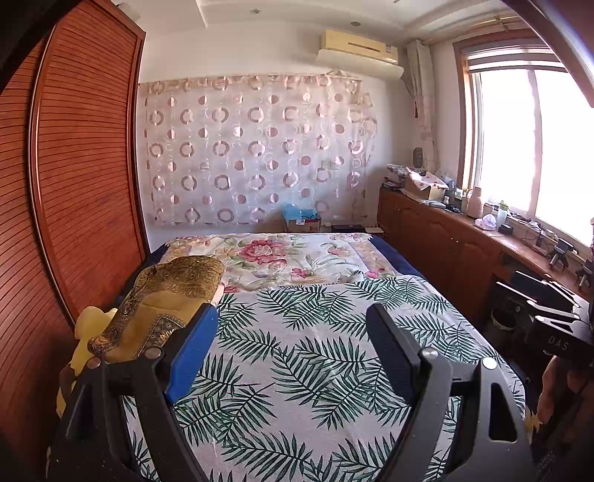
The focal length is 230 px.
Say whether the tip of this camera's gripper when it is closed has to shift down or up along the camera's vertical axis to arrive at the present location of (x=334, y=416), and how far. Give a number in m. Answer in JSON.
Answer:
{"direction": "down", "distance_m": 0.184}

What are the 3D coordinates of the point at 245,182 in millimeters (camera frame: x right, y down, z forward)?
(-401, -594, 1961)

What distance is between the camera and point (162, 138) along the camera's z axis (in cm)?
164.5

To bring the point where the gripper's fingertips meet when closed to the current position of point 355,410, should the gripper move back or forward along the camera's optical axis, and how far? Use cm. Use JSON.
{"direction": "forward", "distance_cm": 11.4}

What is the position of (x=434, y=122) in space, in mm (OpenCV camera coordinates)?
(1358, -1206, 1614)

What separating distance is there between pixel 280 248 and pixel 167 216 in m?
1.31

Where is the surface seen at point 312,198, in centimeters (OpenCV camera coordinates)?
(20.3, -47.9, 211.1)

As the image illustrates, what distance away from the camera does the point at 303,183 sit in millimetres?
2050

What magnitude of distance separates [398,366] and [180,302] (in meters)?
0.36

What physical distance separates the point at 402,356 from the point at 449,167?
7.233 ft

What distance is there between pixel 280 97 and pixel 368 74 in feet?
3.00

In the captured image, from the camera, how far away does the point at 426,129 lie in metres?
1.68

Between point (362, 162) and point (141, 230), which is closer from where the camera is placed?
point (141, 230)

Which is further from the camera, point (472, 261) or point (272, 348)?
point (472, 261)

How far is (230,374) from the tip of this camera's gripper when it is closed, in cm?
24.4

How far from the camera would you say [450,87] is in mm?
1285

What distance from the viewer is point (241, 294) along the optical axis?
0.49 metres

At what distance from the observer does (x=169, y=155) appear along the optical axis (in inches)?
67.98

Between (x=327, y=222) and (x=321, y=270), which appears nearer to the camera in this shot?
(x=321, y=270)

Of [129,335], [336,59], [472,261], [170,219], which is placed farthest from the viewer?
[170,219]

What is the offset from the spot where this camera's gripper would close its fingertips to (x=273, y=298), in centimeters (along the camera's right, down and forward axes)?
(-3.6, 6.9, 34.7)

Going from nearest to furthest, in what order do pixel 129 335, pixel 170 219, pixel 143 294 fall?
pixel 129 335 → pixel 143 294 → pixel 170 219

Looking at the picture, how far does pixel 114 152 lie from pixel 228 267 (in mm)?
830

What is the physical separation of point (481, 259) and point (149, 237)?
9.074 feet

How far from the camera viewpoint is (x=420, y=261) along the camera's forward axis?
1.64m

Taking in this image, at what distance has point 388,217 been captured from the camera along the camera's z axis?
2088 mm

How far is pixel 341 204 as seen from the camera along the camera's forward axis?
7.116ft
